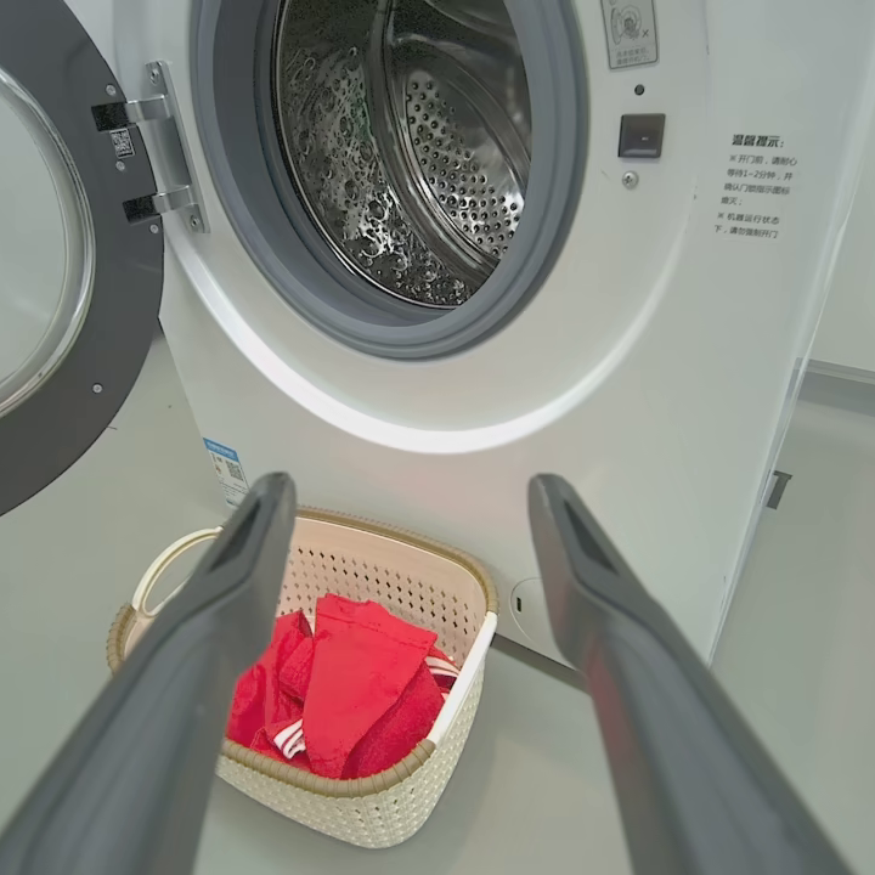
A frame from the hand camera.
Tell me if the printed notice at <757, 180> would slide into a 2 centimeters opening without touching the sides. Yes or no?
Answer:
No.
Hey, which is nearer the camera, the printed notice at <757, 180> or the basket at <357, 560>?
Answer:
printed notice
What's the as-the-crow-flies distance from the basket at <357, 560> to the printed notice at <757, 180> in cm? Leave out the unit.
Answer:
40.5
